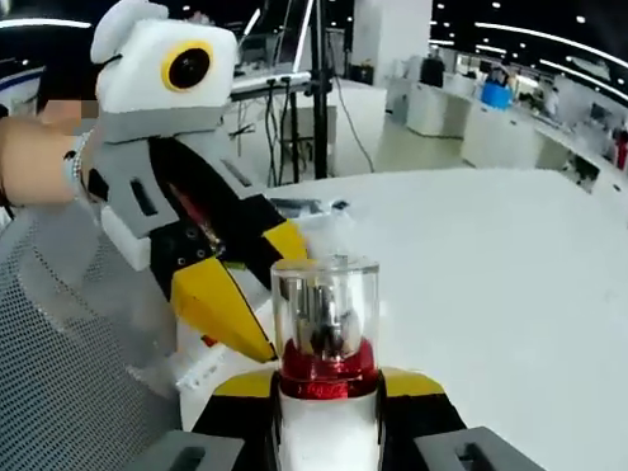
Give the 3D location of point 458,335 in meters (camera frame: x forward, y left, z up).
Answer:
(0.223, -0.142, -0.097)

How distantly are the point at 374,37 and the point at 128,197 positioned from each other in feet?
14.204

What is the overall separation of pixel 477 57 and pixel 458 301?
229.05 inches

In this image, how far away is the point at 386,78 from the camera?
11.291 ft

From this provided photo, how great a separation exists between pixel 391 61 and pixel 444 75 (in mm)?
1077

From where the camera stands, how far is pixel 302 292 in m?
0.085

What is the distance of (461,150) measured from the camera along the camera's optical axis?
277.9 centimetres

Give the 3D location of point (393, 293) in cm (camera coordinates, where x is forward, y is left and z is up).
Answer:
(27.1, -8.5, -6.1)

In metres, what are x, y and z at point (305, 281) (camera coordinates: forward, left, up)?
(0.084, 0.003, -0.014)

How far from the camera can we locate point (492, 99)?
203.1cm

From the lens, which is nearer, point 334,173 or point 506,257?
point 506,257

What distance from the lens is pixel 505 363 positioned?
7.43 inches

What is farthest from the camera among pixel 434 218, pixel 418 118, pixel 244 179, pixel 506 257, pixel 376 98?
pixel 418 118

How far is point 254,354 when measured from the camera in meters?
0.095

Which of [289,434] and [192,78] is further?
[192,78]

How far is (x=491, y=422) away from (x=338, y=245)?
0.858ft

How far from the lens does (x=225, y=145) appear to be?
155 mm

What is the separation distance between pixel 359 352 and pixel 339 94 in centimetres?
186.3

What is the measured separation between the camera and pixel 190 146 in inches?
5.41

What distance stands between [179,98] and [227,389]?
0.134 meters

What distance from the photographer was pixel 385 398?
0.255ft

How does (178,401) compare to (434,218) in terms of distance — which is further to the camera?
(434,218)

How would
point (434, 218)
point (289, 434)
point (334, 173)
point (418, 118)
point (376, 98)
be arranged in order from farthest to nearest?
point (418, 118), point (334, 173), point (376, 98), point (434, 218), point (289, 434)
